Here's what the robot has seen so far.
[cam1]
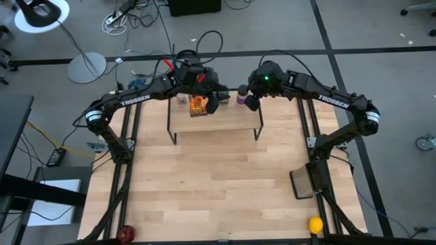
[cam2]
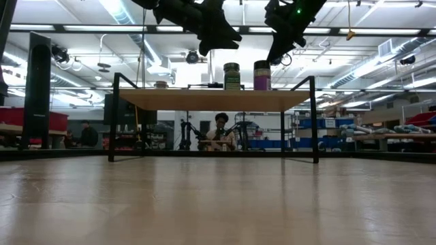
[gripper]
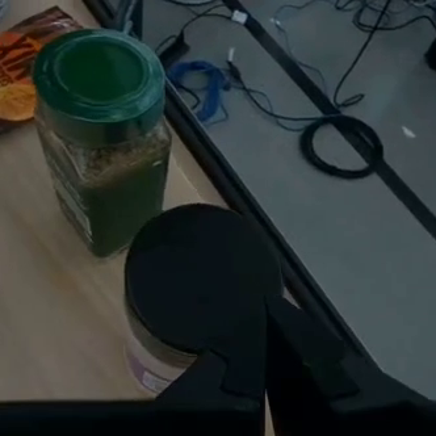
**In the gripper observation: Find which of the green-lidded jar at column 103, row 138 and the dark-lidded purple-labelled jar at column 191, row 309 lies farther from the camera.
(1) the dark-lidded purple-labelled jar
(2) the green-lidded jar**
(2)

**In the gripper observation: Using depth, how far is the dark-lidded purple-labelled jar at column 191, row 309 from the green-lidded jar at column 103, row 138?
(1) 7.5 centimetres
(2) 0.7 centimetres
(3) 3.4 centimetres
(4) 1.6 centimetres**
(1)

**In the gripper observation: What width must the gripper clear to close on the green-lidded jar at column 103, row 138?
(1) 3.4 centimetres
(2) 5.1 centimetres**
(2)

